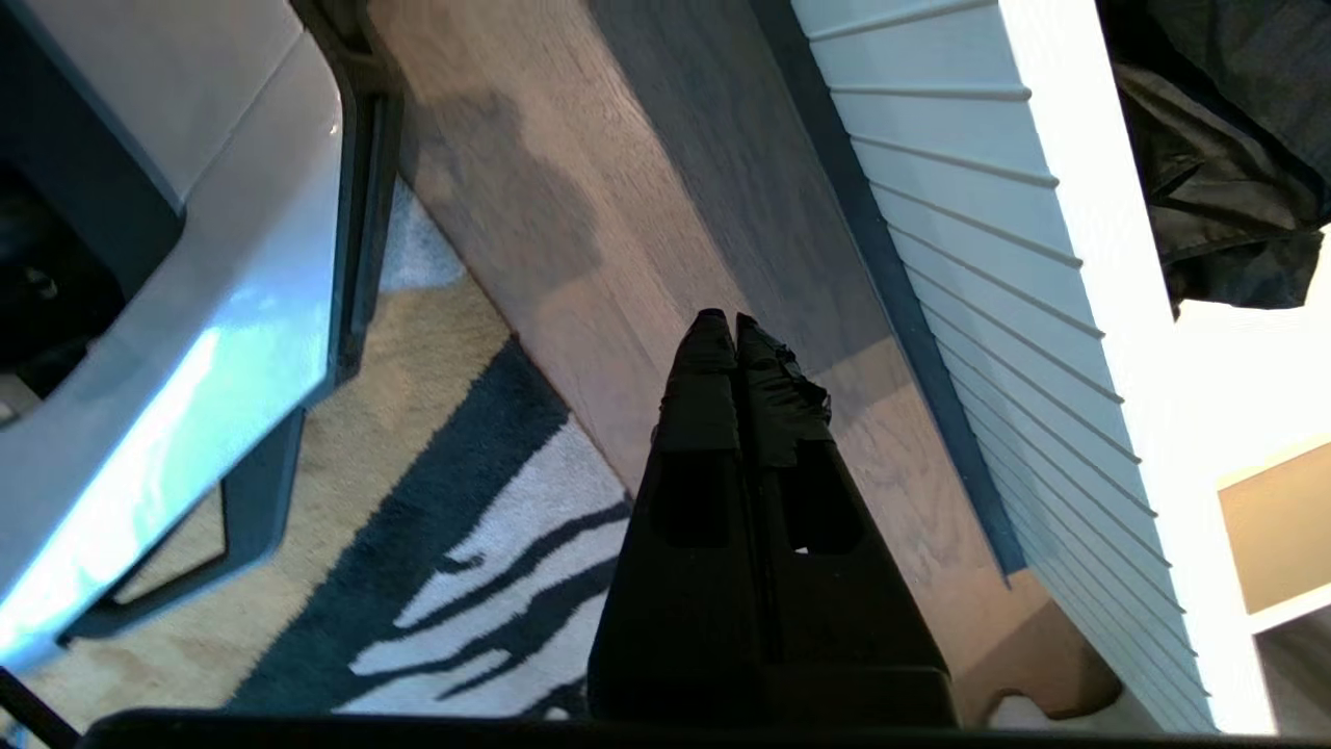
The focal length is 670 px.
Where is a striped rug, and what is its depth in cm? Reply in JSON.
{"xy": [418, 612], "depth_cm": 68.2}
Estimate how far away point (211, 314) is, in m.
0.309
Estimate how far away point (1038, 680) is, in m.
0.795
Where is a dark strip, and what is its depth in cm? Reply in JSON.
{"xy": [511, 417], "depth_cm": 60.5}
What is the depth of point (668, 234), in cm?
55.4
